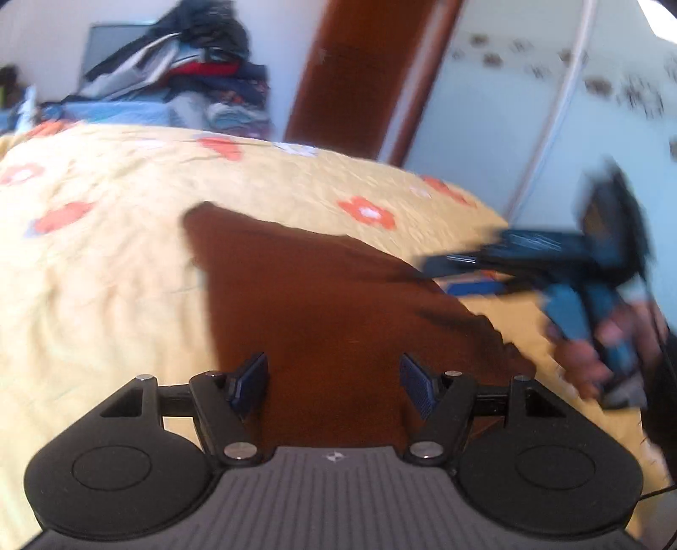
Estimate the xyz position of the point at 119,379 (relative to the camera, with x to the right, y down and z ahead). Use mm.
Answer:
(-130, 60, 153)

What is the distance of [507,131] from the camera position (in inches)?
38.29

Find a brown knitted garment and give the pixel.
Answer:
[322, 305]

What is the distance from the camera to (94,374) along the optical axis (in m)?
0.15

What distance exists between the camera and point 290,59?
193.1cm

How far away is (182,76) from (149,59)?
0.859 feet

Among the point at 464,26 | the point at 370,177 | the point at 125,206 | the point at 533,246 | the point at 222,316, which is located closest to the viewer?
the point at 533,246

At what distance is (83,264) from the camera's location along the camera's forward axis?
0.679ft

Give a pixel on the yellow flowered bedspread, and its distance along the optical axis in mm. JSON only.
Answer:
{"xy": [106, 271], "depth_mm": 212}

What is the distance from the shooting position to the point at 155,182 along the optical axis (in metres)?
0.36

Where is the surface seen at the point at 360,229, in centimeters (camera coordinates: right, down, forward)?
(3.6, -7.0, 42.3)

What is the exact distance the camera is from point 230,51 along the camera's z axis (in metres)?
1.41

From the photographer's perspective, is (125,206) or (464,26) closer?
(125,206)

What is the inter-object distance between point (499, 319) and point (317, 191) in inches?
13.04

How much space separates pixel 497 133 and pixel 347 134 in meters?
1.67

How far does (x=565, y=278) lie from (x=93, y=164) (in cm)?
56.7

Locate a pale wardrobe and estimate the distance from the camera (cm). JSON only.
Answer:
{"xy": [529, 106], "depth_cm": 86.1}

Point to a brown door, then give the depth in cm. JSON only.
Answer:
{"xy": [364, 76], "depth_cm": 218.6}

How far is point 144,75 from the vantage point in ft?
3.87

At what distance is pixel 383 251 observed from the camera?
0.39m

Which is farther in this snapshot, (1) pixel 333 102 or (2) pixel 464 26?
(1) pixel 333 102
